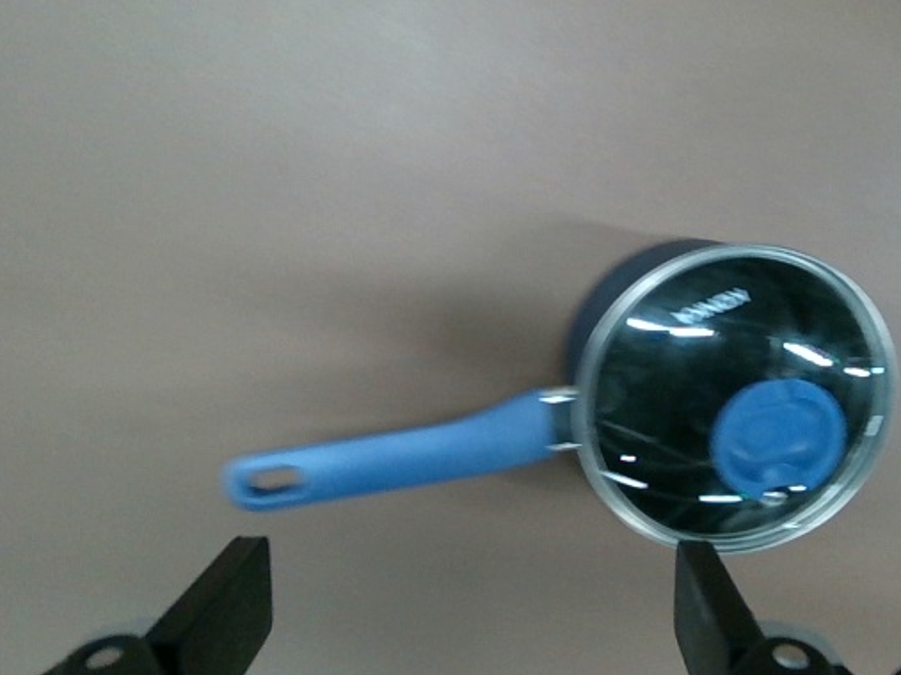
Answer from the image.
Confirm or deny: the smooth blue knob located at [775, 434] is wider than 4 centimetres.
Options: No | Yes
Yes
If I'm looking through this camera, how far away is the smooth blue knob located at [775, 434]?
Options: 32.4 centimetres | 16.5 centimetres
32.4 centimetres
